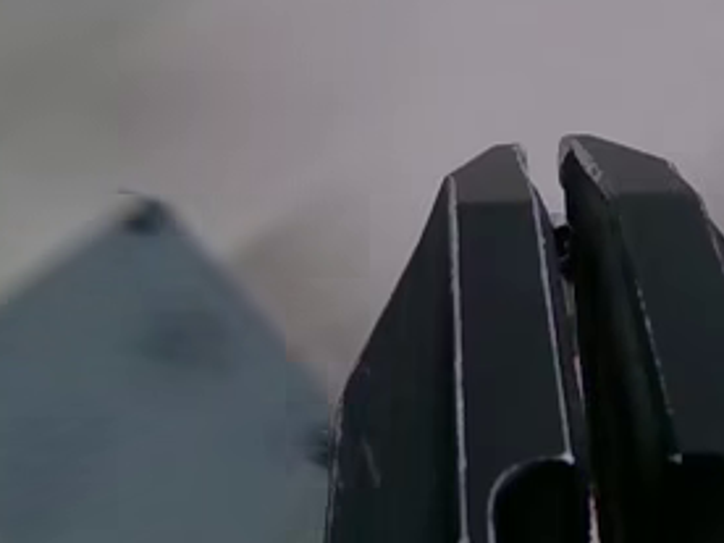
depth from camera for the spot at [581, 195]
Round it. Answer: 0.08 m
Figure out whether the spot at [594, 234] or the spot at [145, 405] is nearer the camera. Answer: the spot at [594, 234]
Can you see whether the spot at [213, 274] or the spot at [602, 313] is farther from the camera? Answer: the spot at [213, 274]
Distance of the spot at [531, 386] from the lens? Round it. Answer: 0.06 m
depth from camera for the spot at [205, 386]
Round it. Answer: 0.16 m
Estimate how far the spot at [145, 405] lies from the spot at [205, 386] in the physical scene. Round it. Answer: 0.01 m
